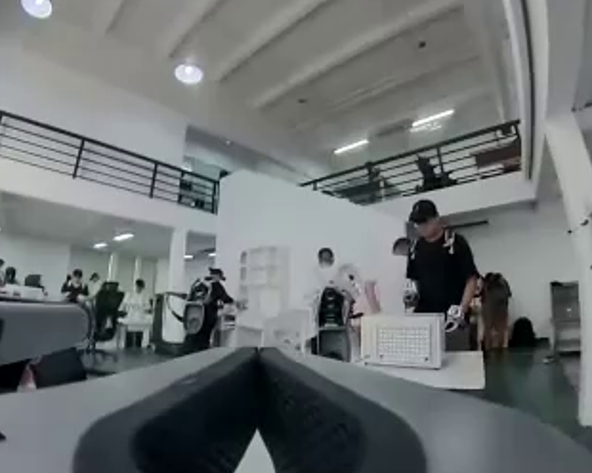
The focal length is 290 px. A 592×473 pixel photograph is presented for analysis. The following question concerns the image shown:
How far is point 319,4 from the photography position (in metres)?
3.930

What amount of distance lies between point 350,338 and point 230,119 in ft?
17.238

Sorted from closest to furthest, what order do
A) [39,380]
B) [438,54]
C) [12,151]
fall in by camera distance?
[39,380], [12,151], [438,54]

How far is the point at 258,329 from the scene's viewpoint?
171.78 inches

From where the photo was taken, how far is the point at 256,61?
16.942 feet

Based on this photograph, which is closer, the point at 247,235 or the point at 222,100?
the point at 247,235

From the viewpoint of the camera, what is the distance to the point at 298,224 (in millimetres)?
4575

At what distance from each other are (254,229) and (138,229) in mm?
2191

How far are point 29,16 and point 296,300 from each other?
6609mm

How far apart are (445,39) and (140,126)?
6005 millimetres

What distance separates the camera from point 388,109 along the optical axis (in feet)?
20.516

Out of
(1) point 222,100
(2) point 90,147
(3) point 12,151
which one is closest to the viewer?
(3) point 12,151

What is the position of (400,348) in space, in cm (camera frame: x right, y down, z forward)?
(56.6, 60.7, 150.8)

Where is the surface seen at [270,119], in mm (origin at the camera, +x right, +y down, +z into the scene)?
(-612, -2936, 6799)

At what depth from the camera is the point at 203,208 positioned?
18.471ft

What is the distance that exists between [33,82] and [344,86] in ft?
19.844

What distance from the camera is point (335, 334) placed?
2811mm

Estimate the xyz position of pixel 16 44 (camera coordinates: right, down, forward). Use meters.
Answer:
(-4.623, -3.126, 2.840)

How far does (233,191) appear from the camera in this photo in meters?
5.577

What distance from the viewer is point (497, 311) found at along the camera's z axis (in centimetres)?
389.4

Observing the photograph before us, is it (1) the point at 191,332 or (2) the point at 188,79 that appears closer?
(1) the point at 191,332

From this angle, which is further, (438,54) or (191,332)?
(438,54)

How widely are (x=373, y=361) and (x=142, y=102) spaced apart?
18.875 ft
